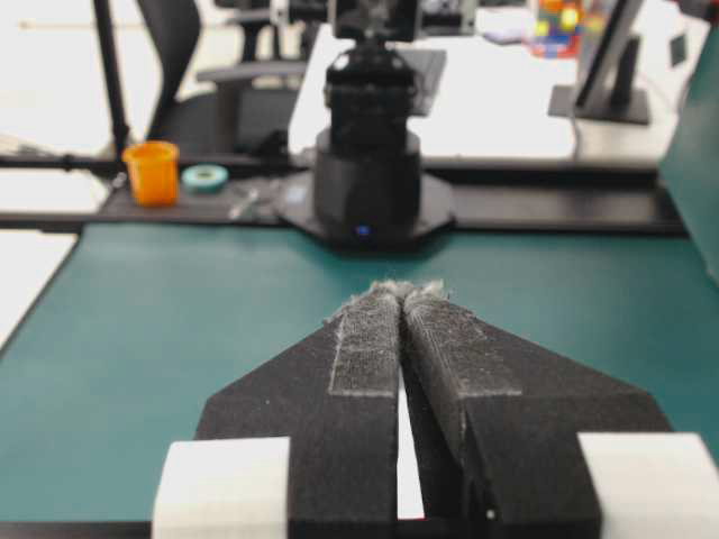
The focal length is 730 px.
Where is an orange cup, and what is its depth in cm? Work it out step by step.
Position in the image: (152, 171)
Edge pixels: (128, 174), (178, 174)
Apparent size = 178 - 128 = 50 px
Physical size ≈ 5.5 cm
Depth = focal length * physical size / apparent size = 730 * 5.5 / 50 = 80.3 cm
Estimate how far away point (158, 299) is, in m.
0.68
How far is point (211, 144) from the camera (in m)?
1.60
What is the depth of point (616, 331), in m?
0.67
